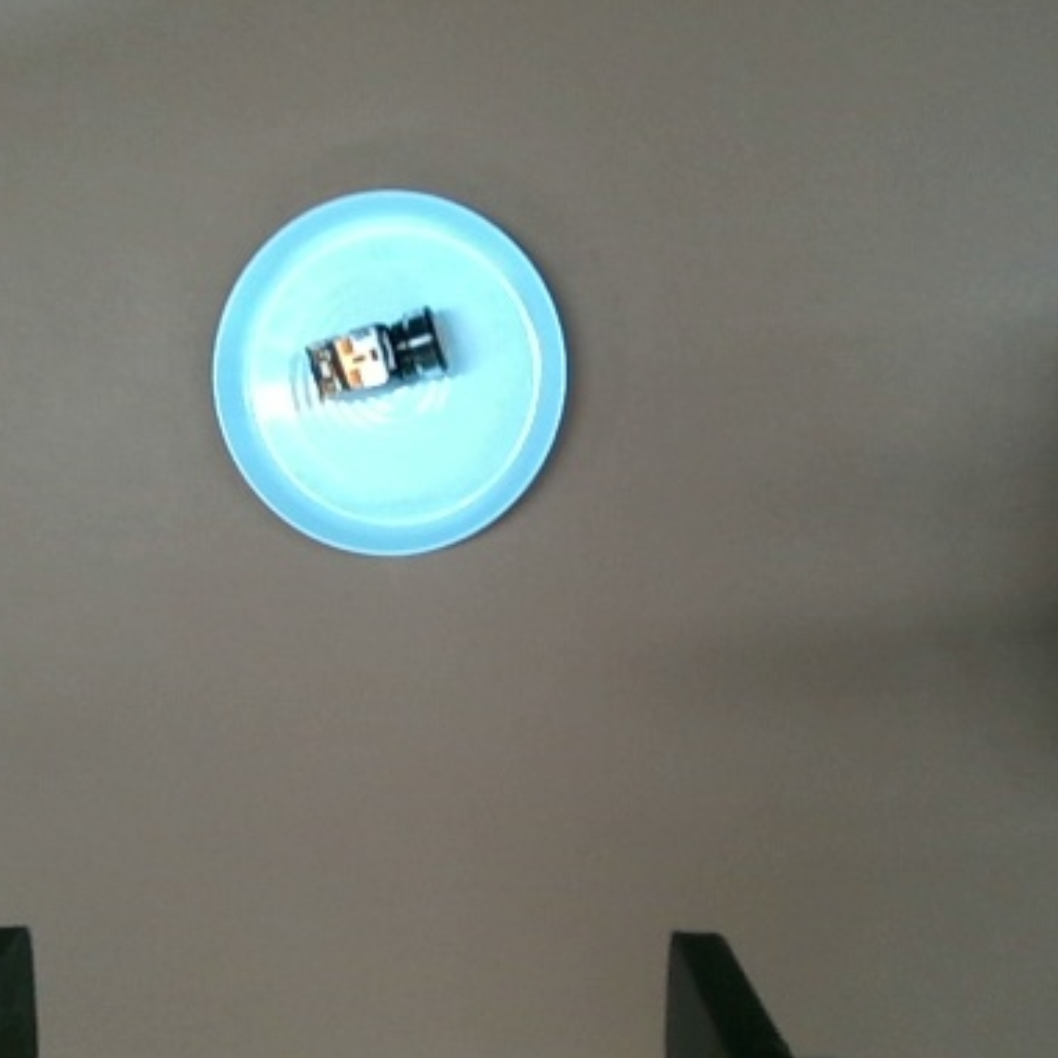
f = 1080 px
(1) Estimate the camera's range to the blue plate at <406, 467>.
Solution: That's 57.4 centimetres.
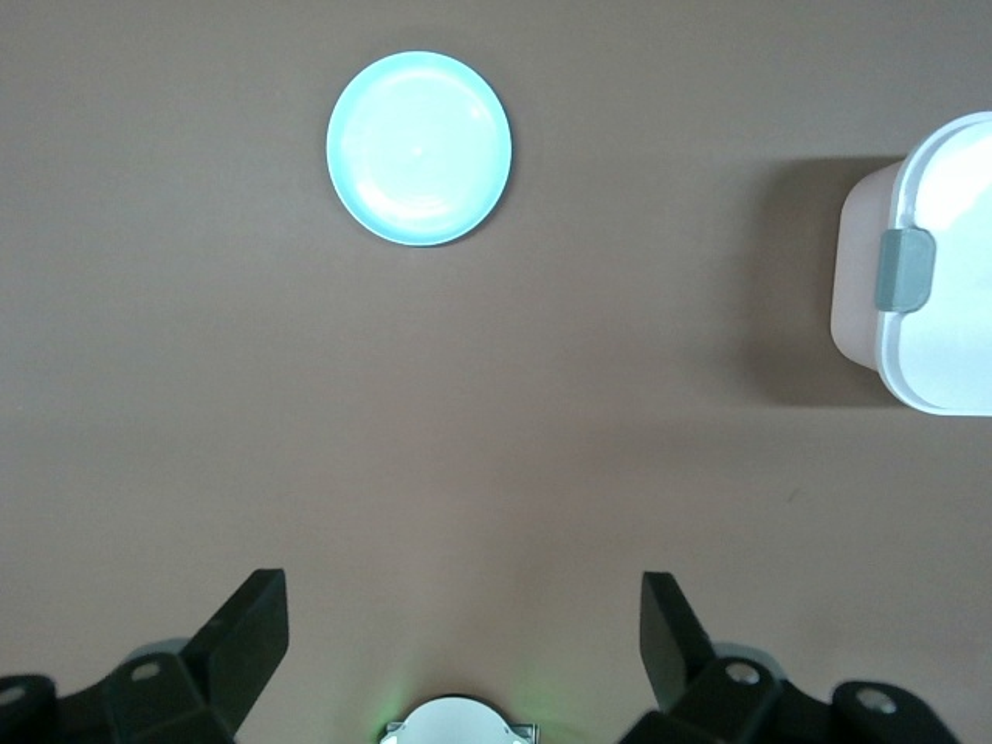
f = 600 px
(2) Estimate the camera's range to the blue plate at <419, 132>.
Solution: That's 60.5 centimetres.
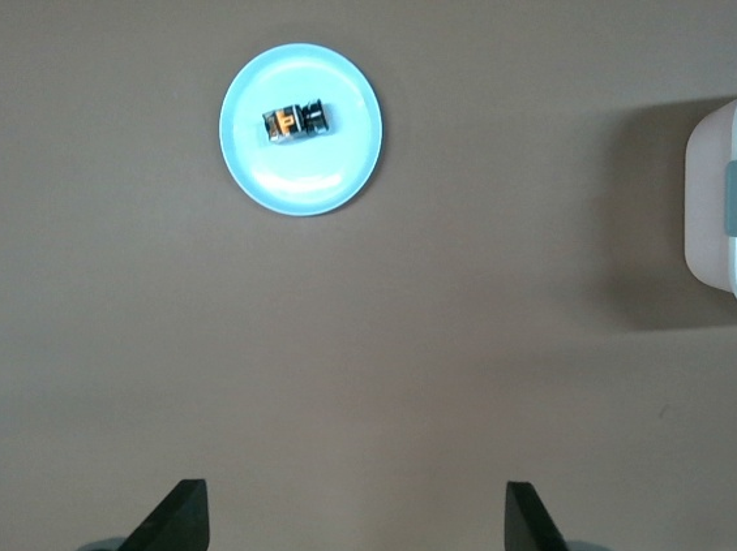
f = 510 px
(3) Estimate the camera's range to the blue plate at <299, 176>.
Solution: That's 58.7 centimetres.
